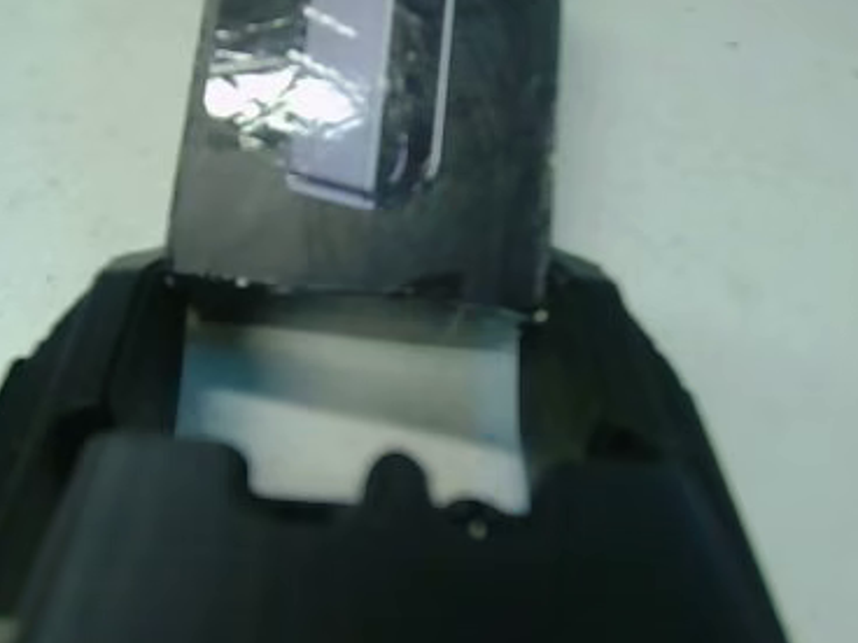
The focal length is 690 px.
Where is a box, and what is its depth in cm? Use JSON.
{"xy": [369, 145], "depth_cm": 10.2}
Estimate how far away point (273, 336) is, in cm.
14.0
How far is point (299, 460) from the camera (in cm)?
13.0
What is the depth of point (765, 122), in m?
0.19
